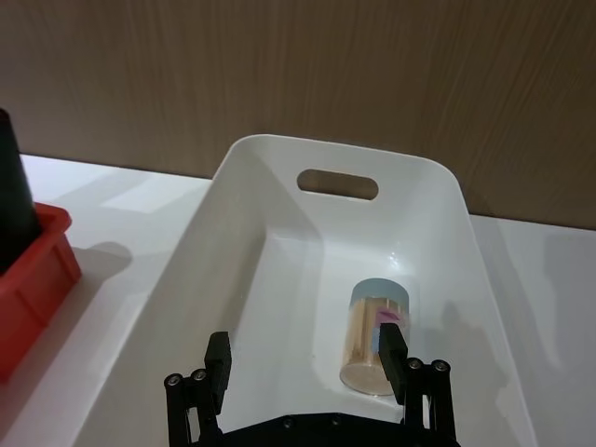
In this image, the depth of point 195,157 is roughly 46.0 cm.
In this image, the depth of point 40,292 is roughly 29.3 cm.
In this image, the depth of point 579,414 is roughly 28.6 cm.
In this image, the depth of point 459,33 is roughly 32.9 cm.
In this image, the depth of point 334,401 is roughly 28.0 cm.
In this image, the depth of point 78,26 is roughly 36.8 cm.
